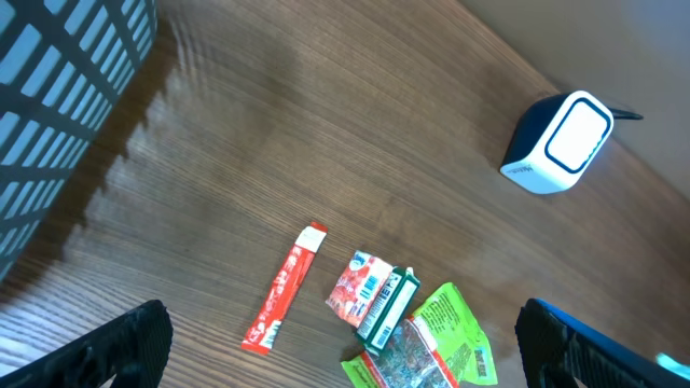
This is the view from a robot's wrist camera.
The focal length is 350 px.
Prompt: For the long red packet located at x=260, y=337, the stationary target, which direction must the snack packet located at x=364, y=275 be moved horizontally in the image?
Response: Left

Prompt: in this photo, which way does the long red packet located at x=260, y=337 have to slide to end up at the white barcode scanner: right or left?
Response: Right

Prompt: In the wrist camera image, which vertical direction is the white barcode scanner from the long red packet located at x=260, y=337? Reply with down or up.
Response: Up

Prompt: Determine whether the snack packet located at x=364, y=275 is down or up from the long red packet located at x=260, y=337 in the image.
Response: Up

